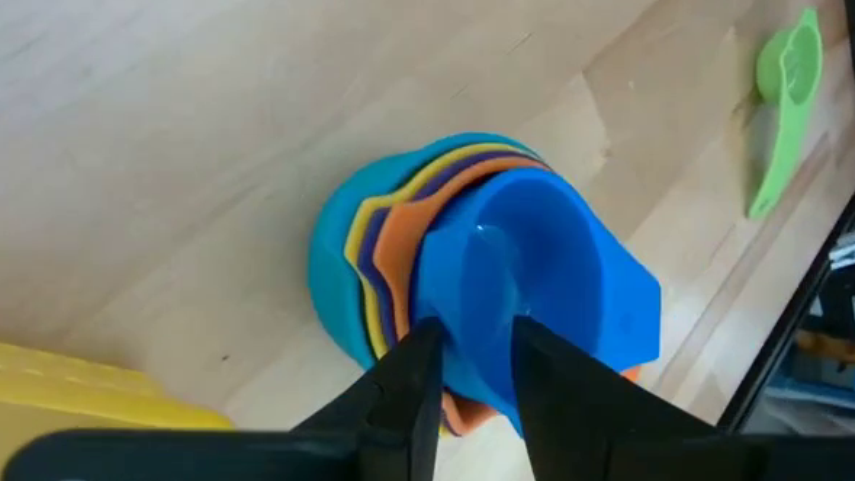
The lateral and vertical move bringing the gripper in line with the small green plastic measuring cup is 22 centimeters to the right and 7 centimeters up.
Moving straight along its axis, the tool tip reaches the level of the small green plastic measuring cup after 23 centimeters.
